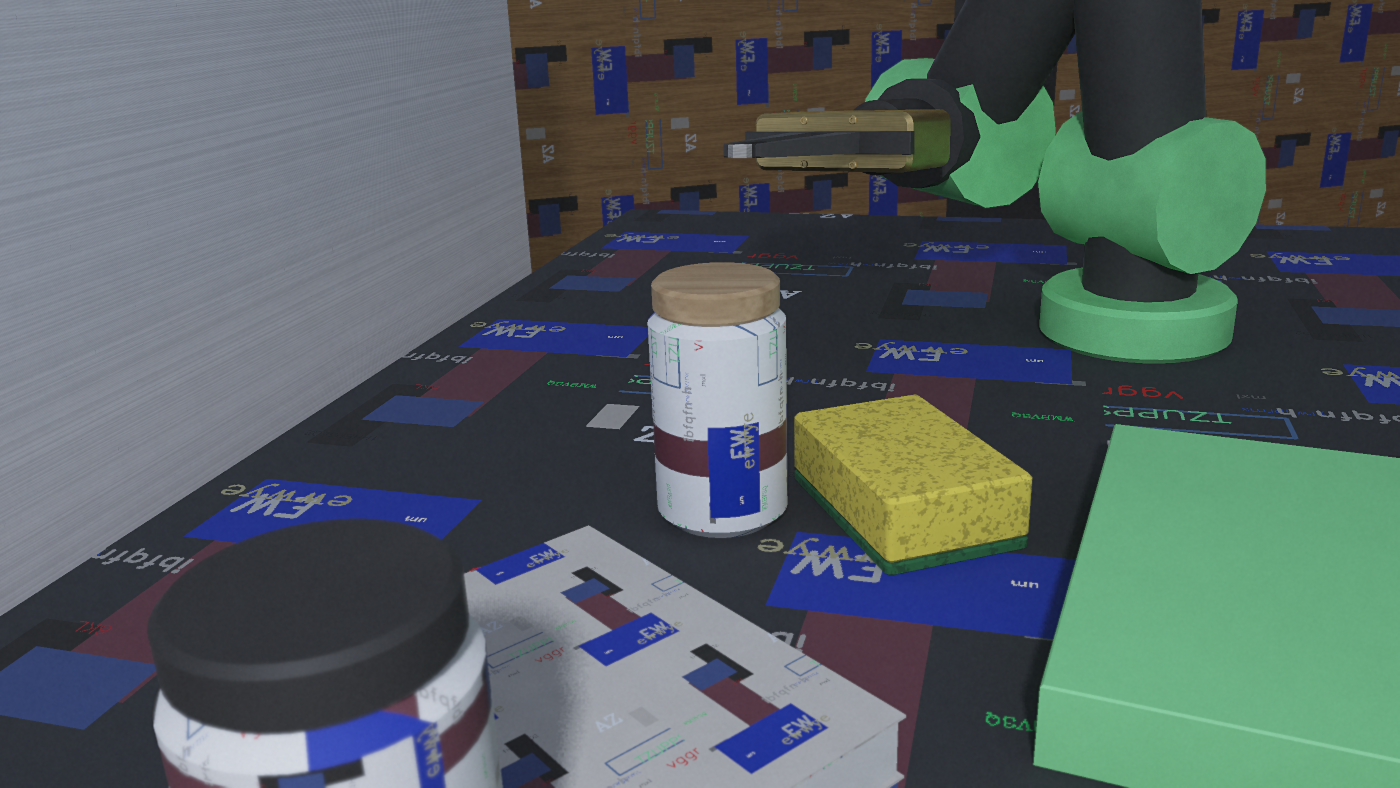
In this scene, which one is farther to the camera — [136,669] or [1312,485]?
[1312,485]

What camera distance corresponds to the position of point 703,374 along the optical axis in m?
0.52

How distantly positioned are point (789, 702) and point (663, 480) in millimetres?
183

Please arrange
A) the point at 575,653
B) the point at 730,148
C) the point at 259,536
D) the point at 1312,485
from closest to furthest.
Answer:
1. the point at 259,536
2. the point at 575,653
3. the point at 1312,485
4. the point at 730,148

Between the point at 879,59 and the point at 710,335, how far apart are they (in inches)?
102.38

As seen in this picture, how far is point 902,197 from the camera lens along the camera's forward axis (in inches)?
121.38

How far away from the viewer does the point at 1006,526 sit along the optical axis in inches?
20.65

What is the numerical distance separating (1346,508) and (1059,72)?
2.83m

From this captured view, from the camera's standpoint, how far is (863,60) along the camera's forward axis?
9.604 ft

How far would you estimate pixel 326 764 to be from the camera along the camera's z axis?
0.21 m

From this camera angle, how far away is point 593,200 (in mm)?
2871

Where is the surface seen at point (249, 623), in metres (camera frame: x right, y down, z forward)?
(-0.084, 0.043, 0.216)

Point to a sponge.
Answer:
(911, 483)

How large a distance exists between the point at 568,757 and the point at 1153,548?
250 millimetres

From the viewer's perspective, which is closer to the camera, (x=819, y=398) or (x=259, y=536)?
(x=259, y=536)

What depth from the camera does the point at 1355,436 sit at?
0.64m

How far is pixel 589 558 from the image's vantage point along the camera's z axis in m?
0.49

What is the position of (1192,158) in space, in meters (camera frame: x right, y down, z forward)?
(0.304, -0.145, 0.711)
